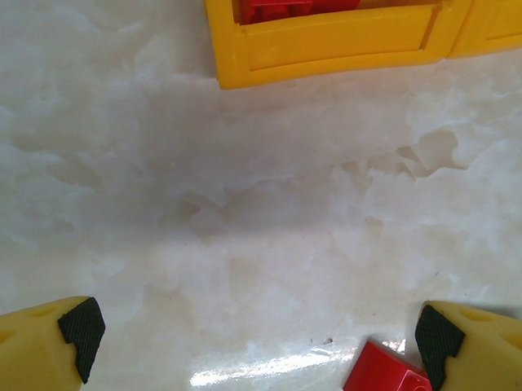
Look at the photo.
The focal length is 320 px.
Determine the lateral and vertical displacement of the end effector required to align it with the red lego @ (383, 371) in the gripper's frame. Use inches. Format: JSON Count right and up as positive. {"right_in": 2.7, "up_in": -3.5}
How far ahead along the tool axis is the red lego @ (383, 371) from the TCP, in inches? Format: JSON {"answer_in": 1.8}
